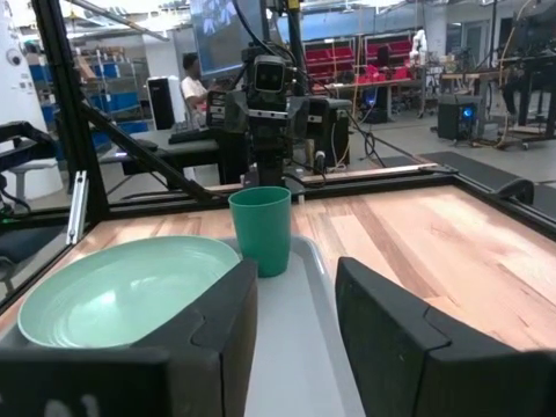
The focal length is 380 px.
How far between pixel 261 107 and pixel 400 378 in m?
0.549

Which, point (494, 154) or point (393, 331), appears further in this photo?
point (494, 154)

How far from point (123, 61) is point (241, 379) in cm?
521.5

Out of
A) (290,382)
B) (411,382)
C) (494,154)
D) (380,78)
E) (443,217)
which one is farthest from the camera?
(380,78)

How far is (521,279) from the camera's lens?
0.439m

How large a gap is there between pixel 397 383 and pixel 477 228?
22.82 inches

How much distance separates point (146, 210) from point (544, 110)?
17.282 feet

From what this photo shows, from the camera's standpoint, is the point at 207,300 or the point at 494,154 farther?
the point at 494,154

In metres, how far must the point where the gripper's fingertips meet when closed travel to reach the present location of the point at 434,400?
0.055

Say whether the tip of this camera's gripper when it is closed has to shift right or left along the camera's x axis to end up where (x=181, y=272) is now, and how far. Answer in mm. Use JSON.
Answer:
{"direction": "left", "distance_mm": 139}

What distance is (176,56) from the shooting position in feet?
15.517

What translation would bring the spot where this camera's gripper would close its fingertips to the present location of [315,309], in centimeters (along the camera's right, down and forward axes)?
(3.5, 9.2, 30.3)

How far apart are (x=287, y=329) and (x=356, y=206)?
1.241ft

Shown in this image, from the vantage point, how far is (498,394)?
0.045 metres

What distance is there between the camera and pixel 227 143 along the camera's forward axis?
1.166m

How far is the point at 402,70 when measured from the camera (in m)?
5.032

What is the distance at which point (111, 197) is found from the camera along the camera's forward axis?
3.046 feet

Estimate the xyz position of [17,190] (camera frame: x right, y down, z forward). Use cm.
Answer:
(-119.4, -8.2, 165.6)

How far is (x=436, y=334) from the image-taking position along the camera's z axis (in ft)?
0.211

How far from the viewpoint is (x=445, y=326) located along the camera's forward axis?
67mm

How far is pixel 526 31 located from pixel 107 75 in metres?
4.963

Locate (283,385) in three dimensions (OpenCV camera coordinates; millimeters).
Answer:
(4, 150, 316)

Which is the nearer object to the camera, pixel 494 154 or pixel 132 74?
pixel 494 154

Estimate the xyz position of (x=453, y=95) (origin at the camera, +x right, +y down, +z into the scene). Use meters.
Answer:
(2.285, -1.474, 4.986)

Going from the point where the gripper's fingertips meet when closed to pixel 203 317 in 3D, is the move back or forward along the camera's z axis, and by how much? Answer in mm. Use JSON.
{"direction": "back", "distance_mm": 41}

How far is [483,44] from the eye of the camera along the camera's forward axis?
4738 mm

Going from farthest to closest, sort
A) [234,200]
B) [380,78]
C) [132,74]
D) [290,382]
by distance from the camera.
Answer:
[380,78]
[132,74]
[234,200]
[290,382]
